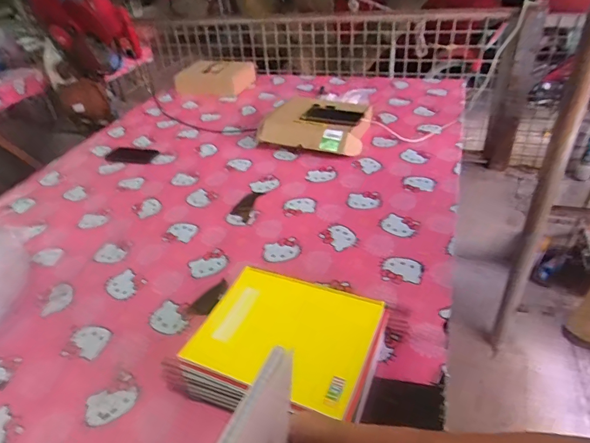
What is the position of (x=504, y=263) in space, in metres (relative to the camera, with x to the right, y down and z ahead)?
(1.124, 0.227, 2.231)

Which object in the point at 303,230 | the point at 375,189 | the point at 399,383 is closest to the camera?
the point at 399,383

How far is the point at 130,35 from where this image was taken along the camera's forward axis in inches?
80.30

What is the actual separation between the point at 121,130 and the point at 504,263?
198.0 cm

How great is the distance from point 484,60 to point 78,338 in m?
2.069

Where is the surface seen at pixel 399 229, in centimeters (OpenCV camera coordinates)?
(24.2, 1.8, 96.2)

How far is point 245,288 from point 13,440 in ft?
1.357

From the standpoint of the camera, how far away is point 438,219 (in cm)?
99.3

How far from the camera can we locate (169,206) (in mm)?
1114

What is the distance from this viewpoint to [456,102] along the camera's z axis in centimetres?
157.1

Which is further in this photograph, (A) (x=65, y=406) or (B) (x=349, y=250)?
(B) (x=349, y=250)

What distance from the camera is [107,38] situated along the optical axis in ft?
6.033

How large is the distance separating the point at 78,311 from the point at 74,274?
11.9 centimetres

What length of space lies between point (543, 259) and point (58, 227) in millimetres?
2157

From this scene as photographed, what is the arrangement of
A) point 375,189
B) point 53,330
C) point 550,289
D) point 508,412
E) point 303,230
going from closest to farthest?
point 53,330 < point 303,230 < point 375,189 < point 508,412 < point 550,289

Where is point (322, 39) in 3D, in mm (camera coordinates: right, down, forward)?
(118, -779, 1782)

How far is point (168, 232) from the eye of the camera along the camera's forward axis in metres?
1.024

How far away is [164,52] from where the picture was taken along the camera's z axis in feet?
7.002

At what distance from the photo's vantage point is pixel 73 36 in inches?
70.17

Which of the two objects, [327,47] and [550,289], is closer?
[327,47]

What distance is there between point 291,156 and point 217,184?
0.246 metres

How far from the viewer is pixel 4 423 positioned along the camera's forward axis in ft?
2.139
